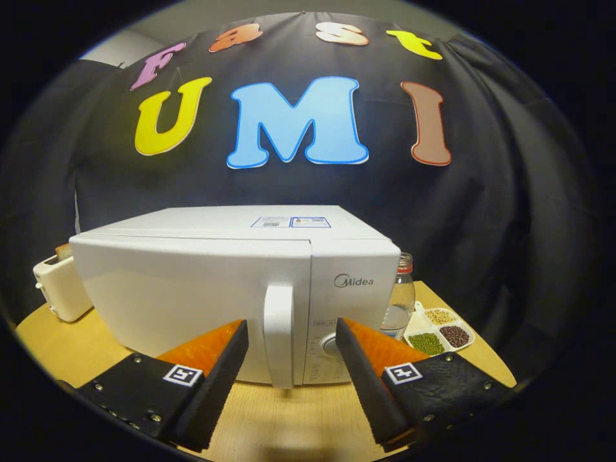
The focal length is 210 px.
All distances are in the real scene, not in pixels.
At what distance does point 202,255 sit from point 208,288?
0.032 m

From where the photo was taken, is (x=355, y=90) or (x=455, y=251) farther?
(x=455, y=251)

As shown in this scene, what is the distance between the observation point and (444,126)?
0.426 metres

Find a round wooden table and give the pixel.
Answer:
[269, 423]

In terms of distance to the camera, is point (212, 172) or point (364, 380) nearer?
point (364, 380)

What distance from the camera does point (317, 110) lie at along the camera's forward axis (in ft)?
1.458

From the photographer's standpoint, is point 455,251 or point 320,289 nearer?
point 320,289

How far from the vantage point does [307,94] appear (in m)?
0.436

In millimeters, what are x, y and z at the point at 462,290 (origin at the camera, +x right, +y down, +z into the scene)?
(499, 207, 510)

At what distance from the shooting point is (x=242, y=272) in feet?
0.460

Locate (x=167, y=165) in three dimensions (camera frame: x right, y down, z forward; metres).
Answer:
(-0.410, -0.228, 0.492)

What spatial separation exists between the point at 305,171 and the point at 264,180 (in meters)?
0.102

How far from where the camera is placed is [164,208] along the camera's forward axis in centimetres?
51.8

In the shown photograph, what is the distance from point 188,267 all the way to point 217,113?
0.548 metres

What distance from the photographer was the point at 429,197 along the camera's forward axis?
483 millimetres

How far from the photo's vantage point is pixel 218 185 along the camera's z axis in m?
0.506

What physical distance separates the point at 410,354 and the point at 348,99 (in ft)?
1.912

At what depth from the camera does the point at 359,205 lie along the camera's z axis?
0.497 metres
